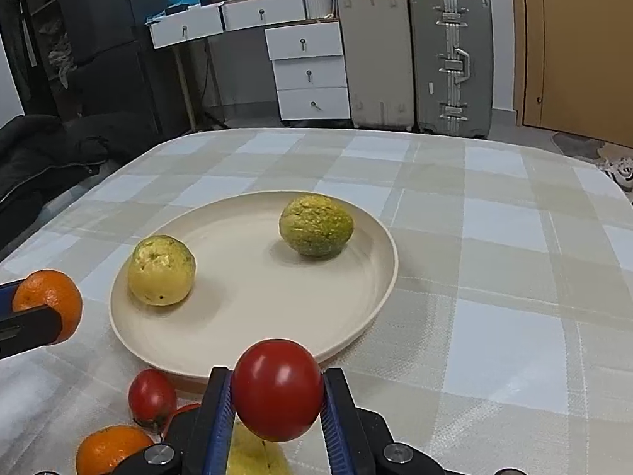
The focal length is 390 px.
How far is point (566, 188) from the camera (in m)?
0.334
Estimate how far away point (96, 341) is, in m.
0.262
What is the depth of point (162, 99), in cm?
196.2
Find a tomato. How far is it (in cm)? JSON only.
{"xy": [278, 396], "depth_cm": 10.7}
